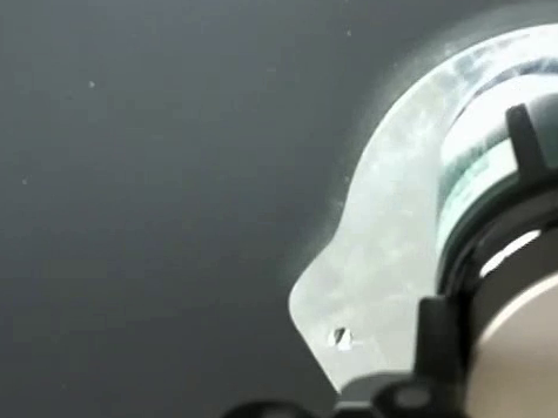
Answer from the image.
Of pixel x=321, y=36 and pixel x=208, y=346, which has the smaller depth?
Answer: pixel x=321, y=36
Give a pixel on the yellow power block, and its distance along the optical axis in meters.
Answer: not found
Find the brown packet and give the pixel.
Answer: not in frame
Is a metal plate visible? (Y/N)
Answer: Y
how far is it pixel x=107, y=399 to pixel x=289, y=227
Answer: ~0.110m
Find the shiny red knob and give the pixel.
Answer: not in frame
